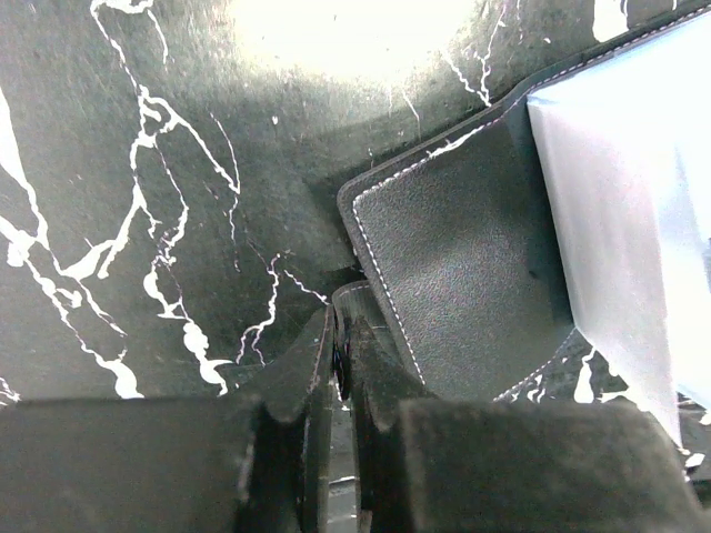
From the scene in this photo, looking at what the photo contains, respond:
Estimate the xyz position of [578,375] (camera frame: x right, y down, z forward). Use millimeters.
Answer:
(105, 48, 196)

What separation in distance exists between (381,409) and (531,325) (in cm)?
11.2

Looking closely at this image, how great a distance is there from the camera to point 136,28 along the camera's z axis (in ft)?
0.41

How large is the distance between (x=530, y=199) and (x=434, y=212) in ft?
0.12

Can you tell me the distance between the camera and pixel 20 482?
3.0 centimetres

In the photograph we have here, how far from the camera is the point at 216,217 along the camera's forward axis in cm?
14.9

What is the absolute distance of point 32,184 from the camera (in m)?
0.14

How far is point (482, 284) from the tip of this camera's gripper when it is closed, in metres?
0.05

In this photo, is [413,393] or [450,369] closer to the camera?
[413,393]

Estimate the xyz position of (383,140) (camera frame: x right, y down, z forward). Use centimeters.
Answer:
(1.2, -4.3, 14.6)

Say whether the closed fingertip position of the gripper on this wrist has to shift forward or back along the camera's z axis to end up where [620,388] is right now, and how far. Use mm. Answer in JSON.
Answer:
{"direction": "forward", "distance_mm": 54}

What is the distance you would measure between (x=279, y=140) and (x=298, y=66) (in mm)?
23

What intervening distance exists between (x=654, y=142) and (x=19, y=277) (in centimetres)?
19.4

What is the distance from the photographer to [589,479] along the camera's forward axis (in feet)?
0.10

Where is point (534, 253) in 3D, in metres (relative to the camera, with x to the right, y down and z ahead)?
(0.067, -0.006, 0.155)

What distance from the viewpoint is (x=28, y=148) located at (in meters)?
0.13

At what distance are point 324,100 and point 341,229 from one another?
4.4 centimetres

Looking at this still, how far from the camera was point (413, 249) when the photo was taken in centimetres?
13.6

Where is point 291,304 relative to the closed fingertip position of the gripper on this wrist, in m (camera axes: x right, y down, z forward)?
(-0.019, -0.006, 0.016)

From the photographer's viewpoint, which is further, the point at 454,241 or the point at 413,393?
the point at 454,241

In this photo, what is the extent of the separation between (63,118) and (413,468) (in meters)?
0.15

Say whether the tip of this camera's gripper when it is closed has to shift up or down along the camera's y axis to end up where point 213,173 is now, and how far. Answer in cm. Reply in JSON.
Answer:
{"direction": "up", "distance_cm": 5.0}

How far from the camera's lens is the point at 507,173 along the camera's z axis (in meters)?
0.14

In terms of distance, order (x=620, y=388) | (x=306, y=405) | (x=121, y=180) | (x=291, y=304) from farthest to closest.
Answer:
(x=620, y=388) → (x=291, y=304) → (x=121, y=180) → (x=306, y=405)

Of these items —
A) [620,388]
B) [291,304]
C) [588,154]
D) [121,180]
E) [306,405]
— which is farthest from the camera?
[620,388]

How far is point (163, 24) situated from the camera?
12.5 cm

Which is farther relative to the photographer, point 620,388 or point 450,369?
point 620,388
